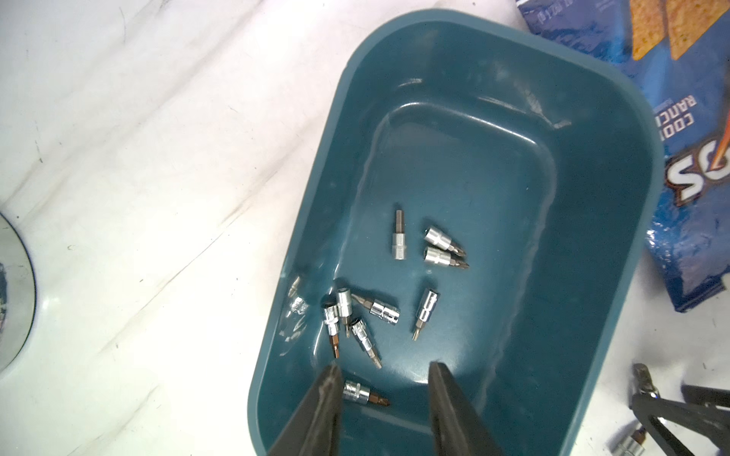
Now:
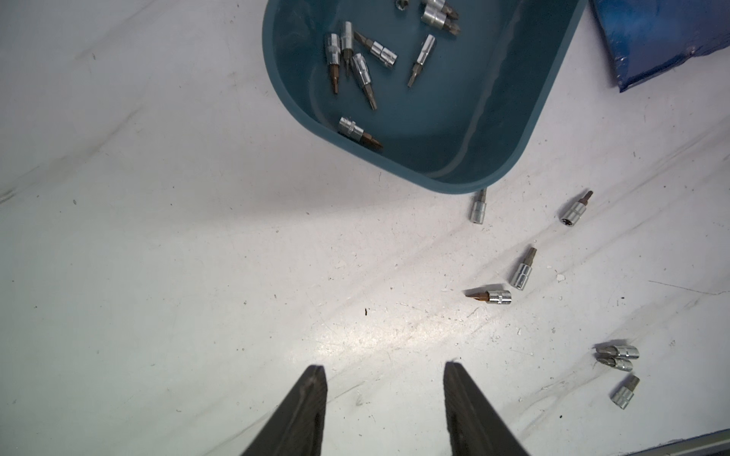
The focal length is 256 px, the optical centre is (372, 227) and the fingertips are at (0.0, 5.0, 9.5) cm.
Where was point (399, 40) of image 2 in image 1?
[401, 285]
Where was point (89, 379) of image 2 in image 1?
out of view
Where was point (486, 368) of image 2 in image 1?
out of view
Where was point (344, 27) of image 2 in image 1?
[340, 297]
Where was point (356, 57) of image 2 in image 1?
[356, 327]
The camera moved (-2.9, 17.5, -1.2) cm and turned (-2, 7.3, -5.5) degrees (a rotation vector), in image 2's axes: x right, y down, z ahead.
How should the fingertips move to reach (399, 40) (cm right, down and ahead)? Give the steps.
Match in image 1: (401, 285)
Lens distortion: small
With the camera's turn undone = (401, 285) rotated by (2, -7.3, 5.5) degrees = (363, 276)
Shift in y = 276 − 40 = 236 px
Pixels from centre = 276 − 227 = 49 px
Depth = (focal length × move down − pixels from centre × move ahead) / shift = (256 × 17.5 − 49 × (-1.2)) / 236 = (4480 − (-58.8)) / 236 = 4538.8 / 236 = 19.2 cm
Right of the camera ≈ 2.0 cm
Down from the camera ≈ -13.2 cm
Offset = (right, down, depth) − fingertips = (2.0, -13.2, 19.2) − (0.0, 5.0, 9.5) = (2.0, -18.2, 9.7) cm
Would the fingertips close on that exact spot? no
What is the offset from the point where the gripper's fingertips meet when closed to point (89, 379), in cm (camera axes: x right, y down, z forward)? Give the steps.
Match in image 1: out of view, so can't triangulate
Depth by eye ≈ 19.8 cm
Right of the camera ≈ -22.0 cm
Down from the camera ≈ 11.0 cm
Offset = (right, down, depth) − fingertips = (-22.0, 11.0, 19.8) − (0.0, 5.0, 9.5) = (-22.0, 6.0, 10.3) cm
Would the fingertips close on that exact spot? no
